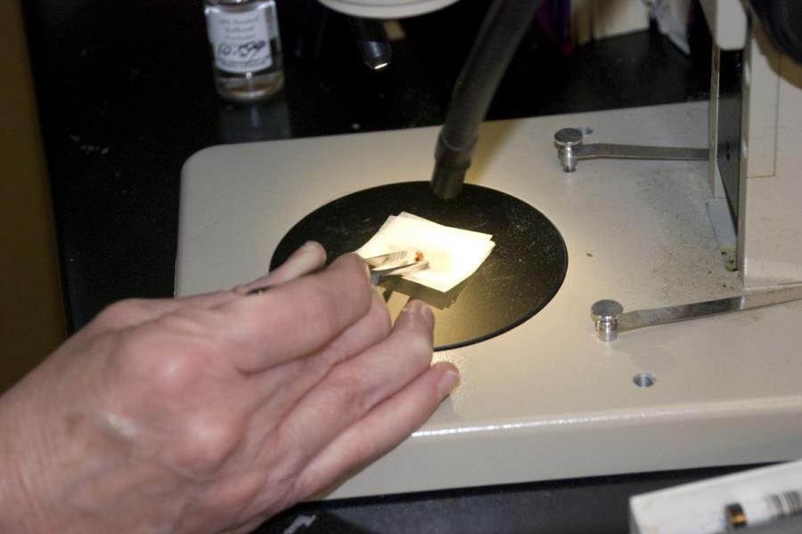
the tweezers seen at (382,266) to the white tissue square seen at (435,249) straight line = 2.3 centimeters
the black surface at bottom seen at (474,211) ↔ the bottle label seen at (241,39) distance = 15.6 centimeters
estimated depth of the bottle label = 69.0 centimeters
